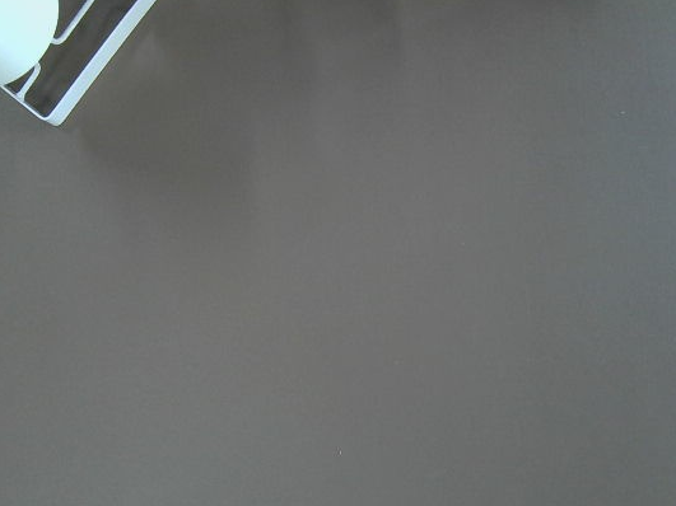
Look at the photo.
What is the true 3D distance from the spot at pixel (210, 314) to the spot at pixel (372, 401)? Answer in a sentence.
The distance is about 0.113 metres.
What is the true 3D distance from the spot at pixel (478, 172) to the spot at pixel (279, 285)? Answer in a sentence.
The distance is about 0.140 metres.
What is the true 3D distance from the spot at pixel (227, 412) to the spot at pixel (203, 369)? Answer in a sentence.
The distance is about 0.031 metres.
